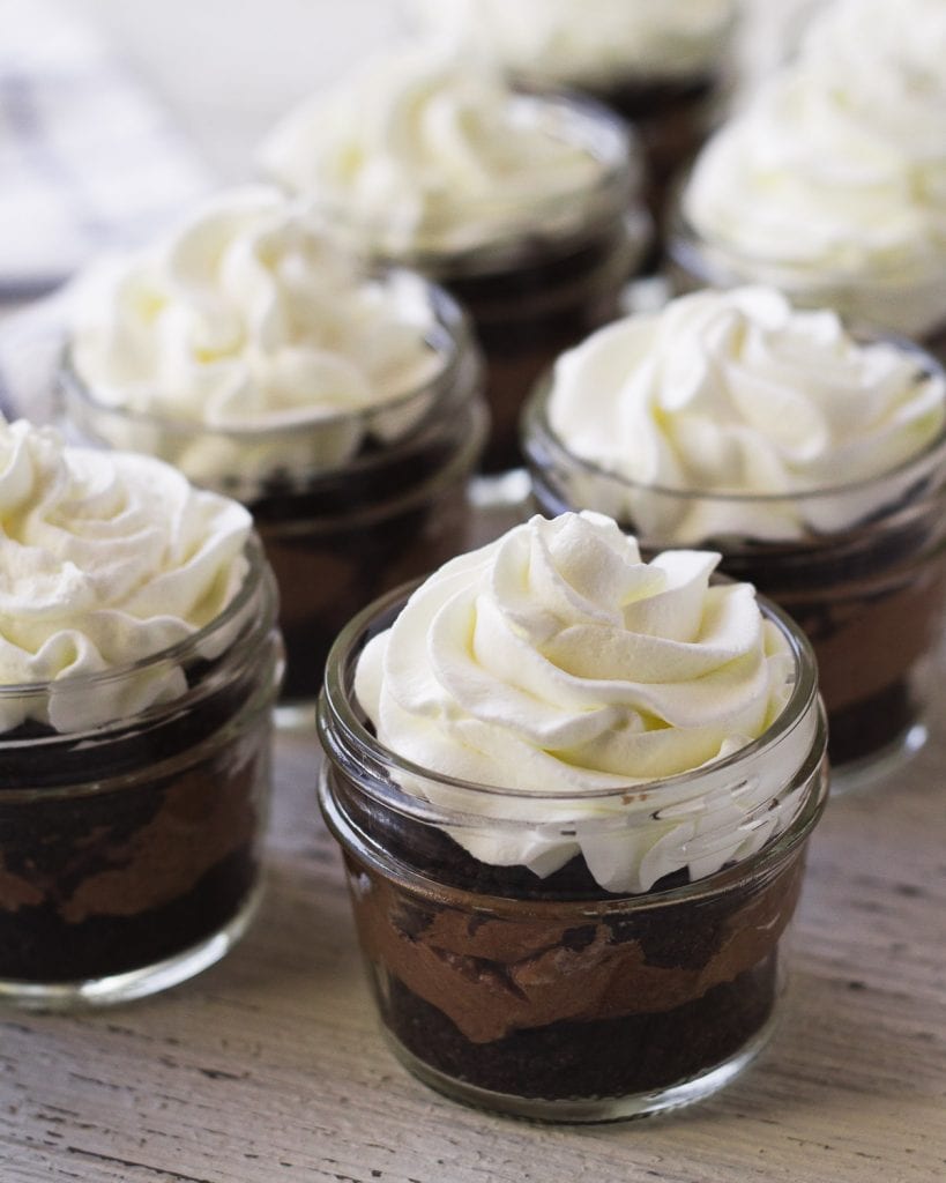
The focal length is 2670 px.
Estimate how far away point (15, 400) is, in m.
0.519
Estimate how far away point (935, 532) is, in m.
0.443
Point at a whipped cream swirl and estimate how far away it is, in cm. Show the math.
Pixel: (582, 701)
Opposite edges: (372, 641), (809, 741)
Apparent size = sqrt((809 - 372)^2 + (741 - 641)^2) = 448 px
Real size ≈ 6.1 cm
Depth = focal length * real size / apparent size = 2670 * 6.1 / 448 = 36.4 cm
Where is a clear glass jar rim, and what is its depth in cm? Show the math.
Pixel: (655, 789)
Opposite edges: (318, 722), (801, 722)
Apparent size = 801 - 318 = 483 px
Real size ≈ 6.7 cm
Depth = focal length * real size / apparent size = 2670 * 6.7 / 483 = 37.0 cm
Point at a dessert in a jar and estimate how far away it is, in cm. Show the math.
Pixel: (575, 817)
Opposite edges: (565, 519), (585, 1120)
Apparent size = sqrt((585 - 565)^2 + (1120 - 519)^2) = 601 px
Real size ≈ 8.2 cm
Depth = focal length * real size / apparent size = 2670 * 8.2 / 601 = 36.4 cm
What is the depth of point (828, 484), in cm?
43.4
